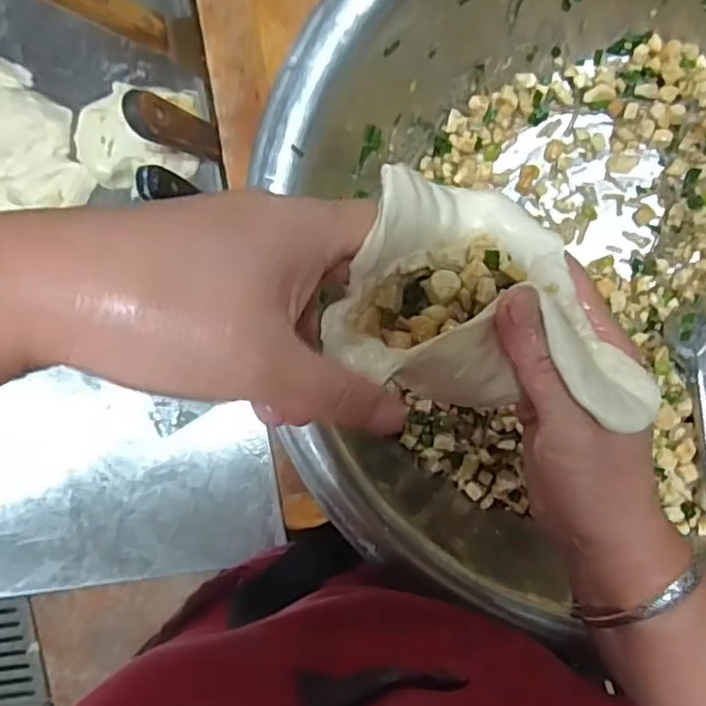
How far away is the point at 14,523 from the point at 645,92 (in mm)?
650

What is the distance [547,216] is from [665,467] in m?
0.208

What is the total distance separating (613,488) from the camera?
9.87 inches

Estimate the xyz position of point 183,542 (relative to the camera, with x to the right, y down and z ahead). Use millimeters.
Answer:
(-144, 172, 616)

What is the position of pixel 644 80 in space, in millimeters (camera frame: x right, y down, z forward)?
(216, -197, 479)

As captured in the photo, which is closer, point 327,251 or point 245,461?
point 327,251

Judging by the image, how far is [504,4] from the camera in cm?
44.6

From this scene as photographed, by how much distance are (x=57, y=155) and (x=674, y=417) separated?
1.788 ft

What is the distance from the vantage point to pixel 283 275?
0.220 meters

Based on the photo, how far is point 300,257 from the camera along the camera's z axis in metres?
0.225

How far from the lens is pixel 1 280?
19.1 cm

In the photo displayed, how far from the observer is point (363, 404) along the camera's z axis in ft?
0.759

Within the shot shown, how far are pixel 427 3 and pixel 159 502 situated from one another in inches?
17.78

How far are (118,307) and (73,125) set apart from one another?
19.04 inches

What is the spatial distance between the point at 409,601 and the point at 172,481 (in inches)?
13.86

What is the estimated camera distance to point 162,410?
0.615 meters

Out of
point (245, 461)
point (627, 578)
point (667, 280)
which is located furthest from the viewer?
point (245, 461)

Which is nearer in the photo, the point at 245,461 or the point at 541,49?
the point at 541,49

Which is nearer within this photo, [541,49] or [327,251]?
[327,251]

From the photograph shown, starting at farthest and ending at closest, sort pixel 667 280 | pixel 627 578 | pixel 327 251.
pixel 667 280 > pixel 627 578 > pixel 327 251

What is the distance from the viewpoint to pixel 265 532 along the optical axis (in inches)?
23.24

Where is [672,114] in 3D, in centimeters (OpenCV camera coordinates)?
(23.5, -17.1, 47.1)

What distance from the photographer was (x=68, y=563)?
0.643 meters
